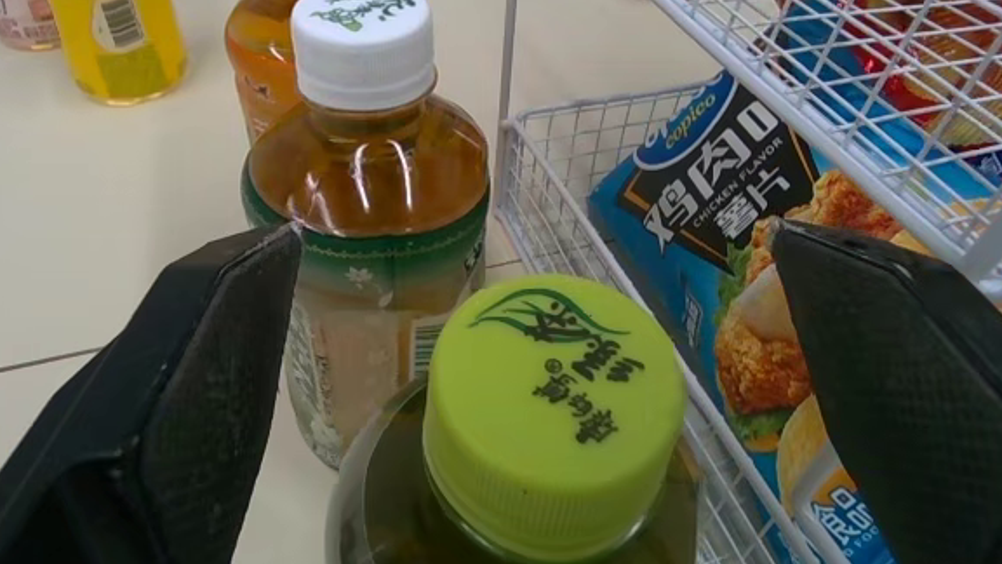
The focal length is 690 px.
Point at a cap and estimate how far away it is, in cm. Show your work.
Pixel: (557, 394)
Endpoints: (508, 551), (591, 281)
Apparent size = sqrt((591 - 508)^2 + (551 - 281)^2) = 282 px
Actual size: about 3.2 cm
Distance = focal length * actual size / apparent size = 690 * 3.2 / 282 = 7.8 cm
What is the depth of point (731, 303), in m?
0.209
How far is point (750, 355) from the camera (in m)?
0.201
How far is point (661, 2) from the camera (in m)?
0.168
